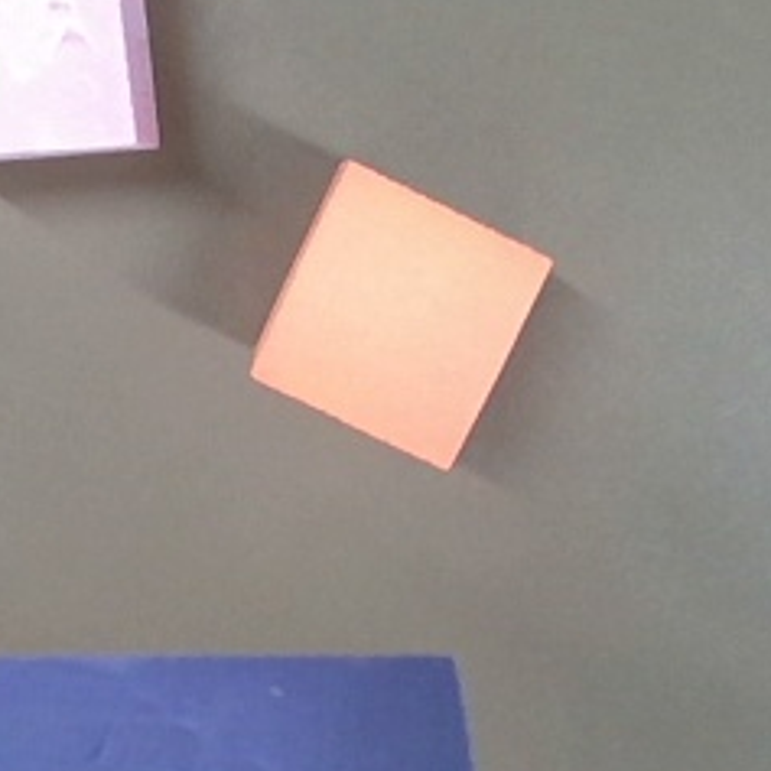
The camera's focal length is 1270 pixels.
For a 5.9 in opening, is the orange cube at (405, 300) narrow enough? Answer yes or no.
Yes.
